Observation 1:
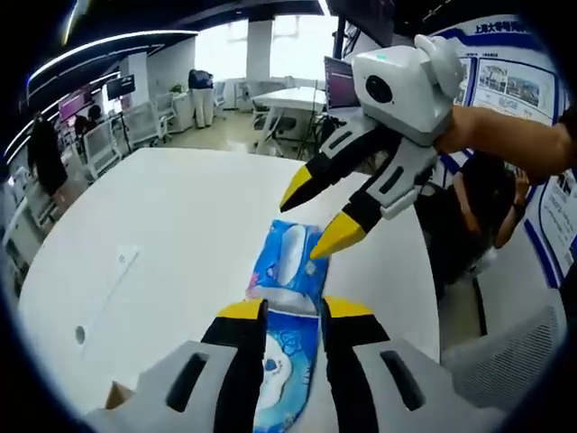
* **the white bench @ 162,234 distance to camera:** 0.322 m
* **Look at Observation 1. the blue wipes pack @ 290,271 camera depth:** 0.234 m
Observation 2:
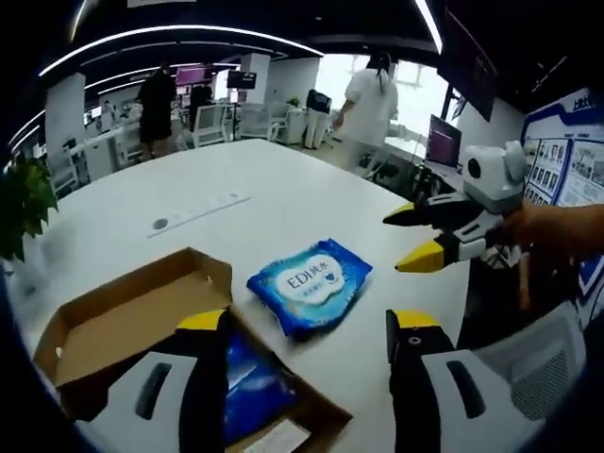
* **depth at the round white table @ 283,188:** 0.580 m
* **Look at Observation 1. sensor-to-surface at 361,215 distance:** 0.133 m
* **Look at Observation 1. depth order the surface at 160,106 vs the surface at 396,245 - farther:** the surface at 160,106
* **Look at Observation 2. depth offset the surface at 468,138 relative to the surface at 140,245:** 2.489 m
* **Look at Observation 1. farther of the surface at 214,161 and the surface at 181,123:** the surface at 181,123
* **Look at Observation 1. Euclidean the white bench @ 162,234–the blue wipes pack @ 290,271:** 0.283 m
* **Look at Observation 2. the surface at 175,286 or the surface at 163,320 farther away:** the surface at 175,286
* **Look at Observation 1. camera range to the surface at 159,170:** 0.515 m
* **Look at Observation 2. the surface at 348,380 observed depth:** 0.192 m
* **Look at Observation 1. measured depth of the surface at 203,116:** 3.118 m
